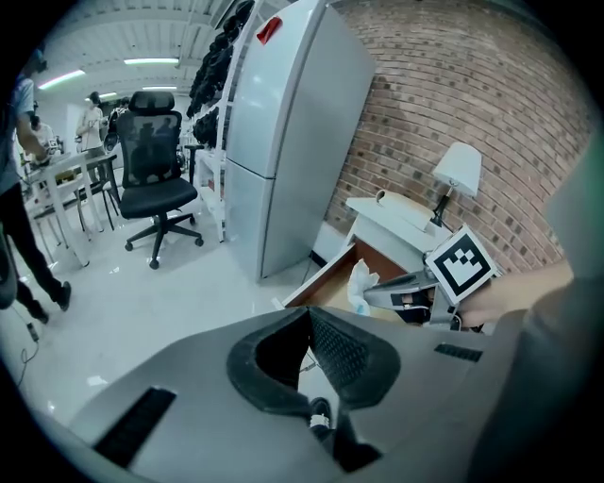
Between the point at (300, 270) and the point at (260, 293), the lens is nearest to the point at (260, 293).
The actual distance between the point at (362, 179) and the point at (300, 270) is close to 803 millimetres.
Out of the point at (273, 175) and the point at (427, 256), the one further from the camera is the point at (273, 175).
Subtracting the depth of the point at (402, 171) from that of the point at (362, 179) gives 175 millimetres.
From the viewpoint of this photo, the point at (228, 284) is 846 millimetres away.
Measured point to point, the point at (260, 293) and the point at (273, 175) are 711 millimetres apart.
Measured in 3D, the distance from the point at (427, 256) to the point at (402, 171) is 748 millimetres.
